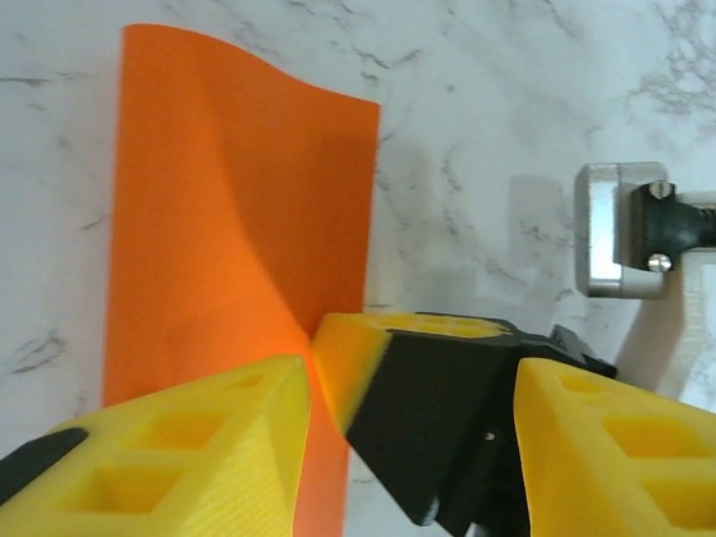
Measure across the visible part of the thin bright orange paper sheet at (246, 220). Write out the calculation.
True size ≈ 8.4 cm
Opposite edges: (114, 213), (368, 228)
Size in pixels = sqrt((368 - 114)^2 + (228 - 213)^2) = 254 px
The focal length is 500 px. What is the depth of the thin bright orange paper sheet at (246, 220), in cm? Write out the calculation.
Depth = focal length * true size / size in pixels = 500 * 8.4 / 254 = 16.5 cm
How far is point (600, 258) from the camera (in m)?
0.14
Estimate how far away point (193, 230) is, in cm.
15.3
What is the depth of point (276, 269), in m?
0.17
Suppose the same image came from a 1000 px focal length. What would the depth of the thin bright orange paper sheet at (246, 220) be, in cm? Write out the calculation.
Depth = focal length * true size / size in pixels = 1000 * 8.4 / 254 = 33.1 cm
